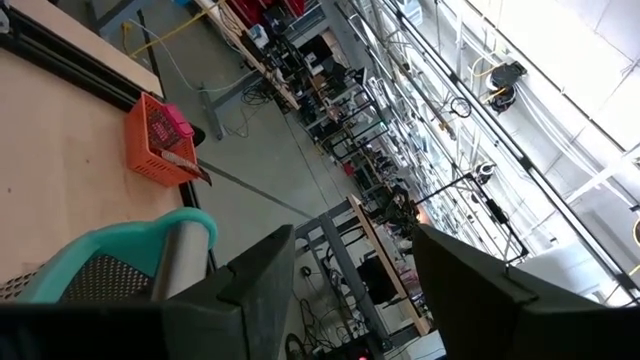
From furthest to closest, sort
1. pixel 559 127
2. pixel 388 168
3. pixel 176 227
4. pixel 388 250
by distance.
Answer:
pixel 388 168 → pixel 559 127 → pixel 388 250 → pixel 176 227

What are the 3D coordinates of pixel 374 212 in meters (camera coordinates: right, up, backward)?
(0.492, -0.284, -3.021)

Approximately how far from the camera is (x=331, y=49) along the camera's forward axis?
4777mm

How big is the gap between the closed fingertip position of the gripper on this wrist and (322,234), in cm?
314.9

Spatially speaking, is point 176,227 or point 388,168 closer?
point 176,227

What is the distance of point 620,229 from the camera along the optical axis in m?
3.389

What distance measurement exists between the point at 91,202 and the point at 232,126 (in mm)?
3254

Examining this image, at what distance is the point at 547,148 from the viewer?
3876 millimetres

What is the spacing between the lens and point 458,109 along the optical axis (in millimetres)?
4638

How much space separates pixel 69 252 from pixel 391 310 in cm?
317.3

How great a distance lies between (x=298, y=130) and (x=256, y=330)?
571.1 centimetres

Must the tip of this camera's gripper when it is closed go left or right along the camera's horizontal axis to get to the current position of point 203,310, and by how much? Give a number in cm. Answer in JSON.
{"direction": "left", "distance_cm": 2.7}

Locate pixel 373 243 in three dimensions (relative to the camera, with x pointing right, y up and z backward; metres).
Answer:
(0.418, -0.496, -2.611)

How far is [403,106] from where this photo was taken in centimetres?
520.2

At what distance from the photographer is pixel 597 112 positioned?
9.809 ft

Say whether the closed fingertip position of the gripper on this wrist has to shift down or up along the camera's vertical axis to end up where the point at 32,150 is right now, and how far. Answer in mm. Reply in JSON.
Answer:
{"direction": "up", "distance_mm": 57}

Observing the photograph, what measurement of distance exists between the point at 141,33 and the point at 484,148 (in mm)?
4437

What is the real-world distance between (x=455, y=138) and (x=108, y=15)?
4420 mm

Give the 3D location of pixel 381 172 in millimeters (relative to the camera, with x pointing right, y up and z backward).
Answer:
(957, 152, -5190)

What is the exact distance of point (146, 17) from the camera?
9.850 feet

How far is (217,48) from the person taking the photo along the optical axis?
460.8cm

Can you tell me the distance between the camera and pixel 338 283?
300.0cm

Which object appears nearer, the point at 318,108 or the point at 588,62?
the point at 588,62

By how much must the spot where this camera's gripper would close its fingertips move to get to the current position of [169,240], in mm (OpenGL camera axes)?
(-95, -14, -70)

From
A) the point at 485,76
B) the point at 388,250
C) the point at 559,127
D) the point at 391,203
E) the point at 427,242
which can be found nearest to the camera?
the point at 427,242

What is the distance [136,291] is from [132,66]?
640 millimetres

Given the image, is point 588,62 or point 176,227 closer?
point 176,227
